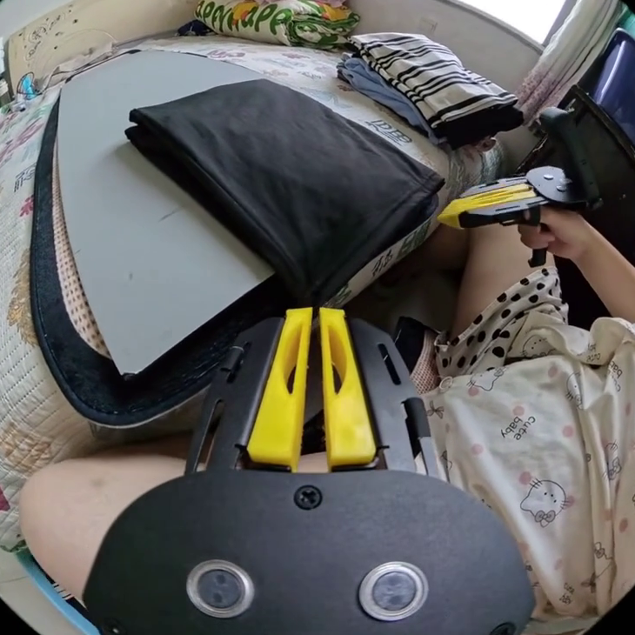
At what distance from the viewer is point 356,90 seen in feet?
1.934

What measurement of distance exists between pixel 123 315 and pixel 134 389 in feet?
0.230

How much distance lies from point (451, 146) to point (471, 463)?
72.5cm

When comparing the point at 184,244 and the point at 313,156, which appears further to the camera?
the point at 313,156

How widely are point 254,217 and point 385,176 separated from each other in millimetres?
214

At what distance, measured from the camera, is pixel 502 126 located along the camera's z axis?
1.513 ft

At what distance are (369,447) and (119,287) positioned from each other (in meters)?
0.259

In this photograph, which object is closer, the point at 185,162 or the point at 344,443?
the point at 344,443

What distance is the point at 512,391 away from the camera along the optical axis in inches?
9.07

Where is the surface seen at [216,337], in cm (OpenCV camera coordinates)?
(-9.6, 1.9, 22.1)

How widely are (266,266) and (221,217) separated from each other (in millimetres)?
86

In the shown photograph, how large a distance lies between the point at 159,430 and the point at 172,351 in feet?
0.283

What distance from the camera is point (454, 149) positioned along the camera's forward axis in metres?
0.520

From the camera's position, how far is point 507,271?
16.49 inches

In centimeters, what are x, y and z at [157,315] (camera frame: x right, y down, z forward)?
(-14.7, -0.1, 19.7)

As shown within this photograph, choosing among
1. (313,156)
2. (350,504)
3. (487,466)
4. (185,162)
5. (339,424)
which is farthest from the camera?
(313,156)

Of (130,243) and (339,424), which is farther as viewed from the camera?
(130,243)

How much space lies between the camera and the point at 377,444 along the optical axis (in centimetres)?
6.5

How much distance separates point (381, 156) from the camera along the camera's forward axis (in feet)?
1.111

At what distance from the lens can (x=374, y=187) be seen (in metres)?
0.304

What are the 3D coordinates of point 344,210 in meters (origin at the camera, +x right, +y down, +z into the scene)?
(0.034, -0.130, 0.279)

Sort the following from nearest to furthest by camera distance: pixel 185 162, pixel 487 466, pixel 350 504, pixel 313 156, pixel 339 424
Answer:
pixel 350 504, pixel 339 424, pixel 487 466, pixel 185 162, pixel 313 156

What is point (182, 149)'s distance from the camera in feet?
0.782
